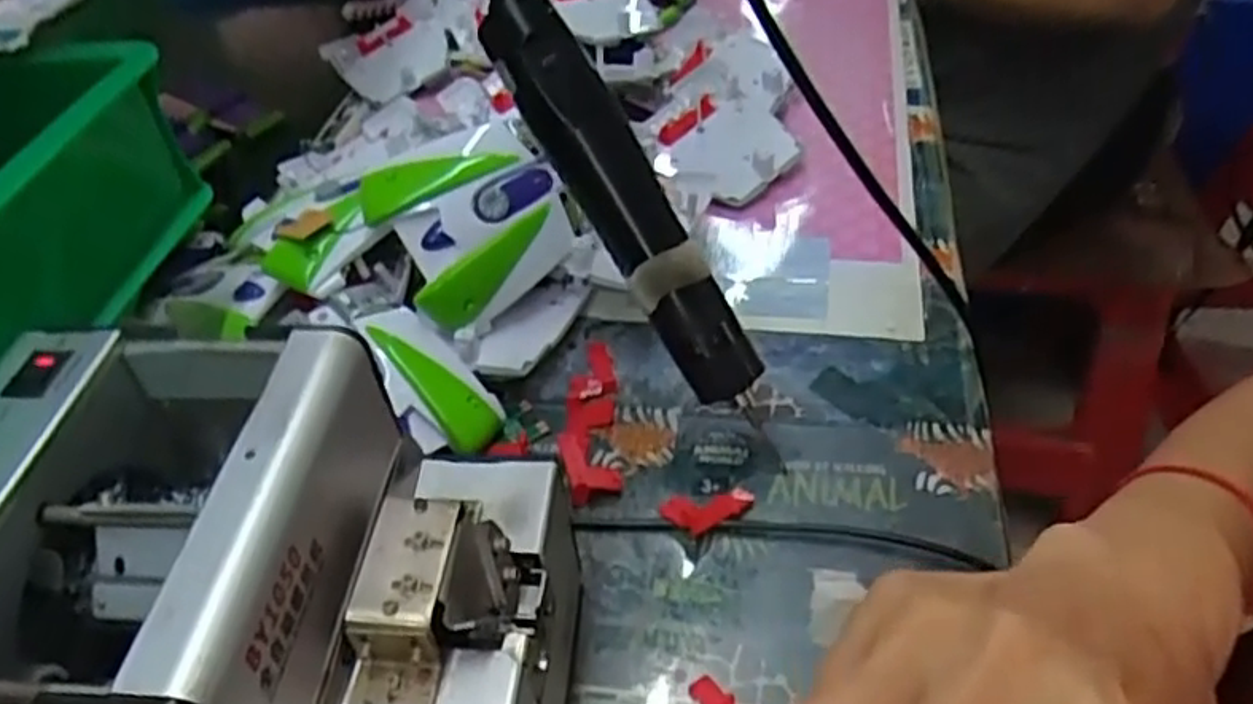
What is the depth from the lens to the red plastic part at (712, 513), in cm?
40.3
